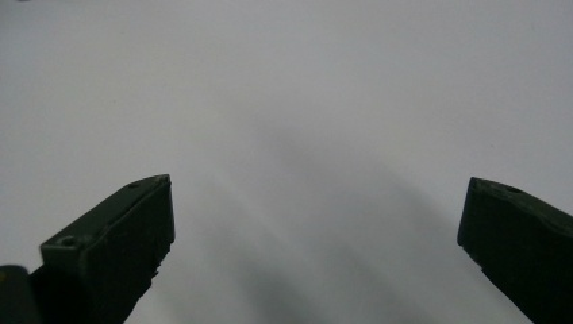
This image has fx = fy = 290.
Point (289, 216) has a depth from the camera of 0.141 meters.
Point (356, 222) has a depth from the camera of 0.139 meters.
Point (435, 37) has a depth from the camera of 0.214 meters.
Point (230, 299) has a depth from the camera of 0.121 meters.
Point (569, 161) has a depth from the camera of 0.153 meters.
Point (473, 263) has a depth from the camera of 0.126 meters.
